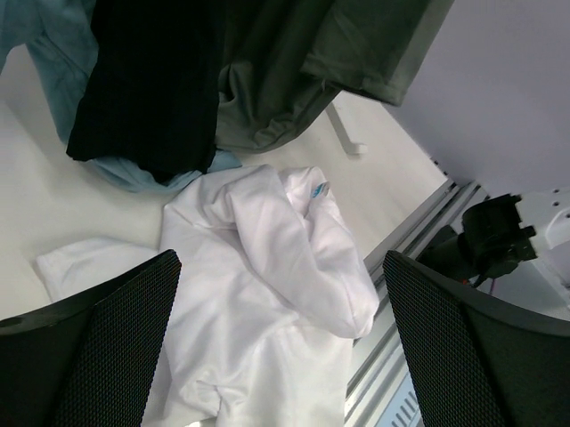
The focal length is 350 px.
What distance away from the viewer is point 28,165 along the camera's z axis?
0.33 metres

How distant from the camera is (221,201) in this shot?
0.35 meters

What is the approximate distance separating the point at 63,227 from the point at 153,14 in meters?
0.21

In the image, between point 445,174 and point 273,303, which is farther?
point 445,174

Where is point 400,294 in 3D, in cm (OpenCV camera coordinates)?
(4.4, 3.0, 13.3)

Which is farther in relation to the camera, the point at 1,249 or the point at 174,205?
the point at 174,205

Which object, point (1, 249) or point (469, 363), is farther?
point (1, 249)

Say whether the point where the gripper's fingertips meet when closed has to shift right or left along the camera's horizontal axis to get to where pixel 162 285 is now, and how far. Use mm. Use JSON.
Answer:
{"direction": "left", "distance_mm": 45}

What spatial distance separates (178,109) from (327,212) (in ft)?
0.66

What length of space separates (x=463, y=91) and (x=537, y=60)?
0.406ft

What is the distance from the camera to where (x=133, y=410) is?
107mm

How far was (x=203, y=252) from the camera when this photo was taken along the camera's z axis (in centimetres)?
34.3

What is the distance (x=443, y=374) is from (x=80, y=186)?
1.179 ft

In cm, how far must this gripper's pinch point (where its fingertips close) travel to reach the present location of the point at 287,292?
19.4

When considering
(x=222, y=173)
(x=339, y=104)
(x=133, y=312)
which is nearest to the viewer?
(x=133, y=312)

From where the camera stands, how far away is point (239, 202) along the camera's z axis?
0.35m

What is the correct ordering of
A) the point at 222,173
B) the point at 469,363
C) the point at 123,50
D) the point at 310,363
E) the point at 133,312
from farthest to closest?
the point at 222,173, the point at 310,363, the point at 123,50, the point at 133,312, the point at 469,363

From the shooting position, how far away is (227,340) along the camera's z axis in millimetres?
309

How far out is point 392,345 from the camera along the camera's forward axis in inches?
16.68

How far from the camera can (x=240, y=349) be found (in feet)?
1.01

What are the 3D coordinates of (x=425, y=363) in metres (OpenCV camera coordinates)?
(0.045, 0.047, 0.111)

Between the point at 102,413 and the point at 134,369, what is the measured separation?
0.02 metres

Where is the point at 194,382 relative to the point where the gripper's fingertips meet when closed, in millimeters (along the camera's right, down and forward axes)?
(-71, 112, 124)

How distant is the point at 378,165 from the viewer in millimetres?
605

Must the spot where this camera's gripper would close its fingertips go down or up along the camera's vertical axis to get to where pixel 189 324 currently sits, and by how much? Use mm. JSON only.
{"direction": "down", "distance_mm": 75}

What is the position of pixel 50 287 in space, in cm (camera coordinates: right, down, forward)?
(-19.8, 6.0, 28.7)

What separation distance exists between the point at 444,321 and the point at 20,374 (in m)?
0.10
